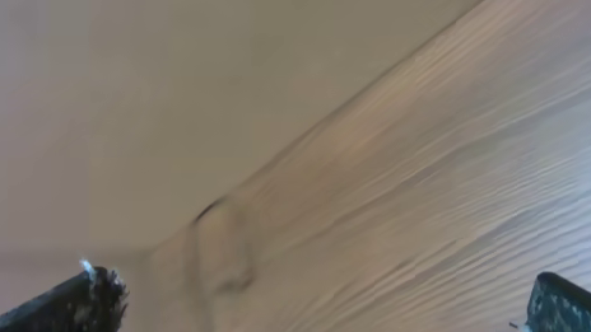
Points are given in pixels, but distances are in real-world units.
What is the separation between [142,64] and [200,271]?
57.2cm

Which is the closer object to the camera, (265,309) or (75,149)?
(75,149)

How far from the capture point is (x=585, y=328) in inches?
2.93

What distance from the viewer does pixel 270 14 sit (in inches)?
17.83

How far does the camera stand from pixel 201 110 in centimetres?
59.5

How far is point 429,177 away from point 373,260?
145 millimetres

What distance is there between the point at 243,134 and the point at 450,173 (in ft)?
1.09

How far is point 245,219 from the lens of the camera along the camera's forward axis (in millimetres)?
831

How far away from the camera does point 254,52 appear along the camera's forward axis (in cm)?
50.5

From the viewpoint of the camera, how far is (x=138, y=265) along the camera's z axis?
1196 millimetres

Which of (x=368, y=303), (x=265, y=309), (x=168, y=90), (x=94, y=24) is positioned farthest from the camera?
(x=265, y=309)

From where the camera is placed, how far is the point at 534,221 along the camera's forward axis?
42.2 cm

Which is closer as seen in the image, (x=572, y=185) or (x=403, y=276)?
(x=572, y=185)

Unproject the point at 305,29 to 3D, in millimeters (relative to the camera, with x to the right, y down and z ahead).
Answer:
(12, -163, 487)

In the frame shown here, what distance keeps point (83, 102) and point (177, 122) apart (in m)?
0.12

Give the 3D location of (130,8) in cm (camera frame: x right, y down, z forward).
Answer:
(-16.1, -15.6, 41.1)

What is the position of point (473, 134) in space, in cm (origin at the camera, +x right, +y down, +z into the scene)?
(21.6, -3.8, 48.3)

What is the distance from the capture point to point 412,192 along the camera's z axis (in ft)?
1.78

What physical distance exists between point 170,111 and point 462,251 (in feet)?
1.39

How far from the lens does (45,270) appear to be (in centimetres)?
105.3

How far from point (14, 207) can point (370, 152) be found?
2.024ft

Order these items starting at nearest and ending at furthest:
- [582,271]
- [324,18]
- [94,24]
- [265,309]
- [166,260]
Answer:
[582,271] → [94,24] → [324,18] → [265,309] → [166,260]
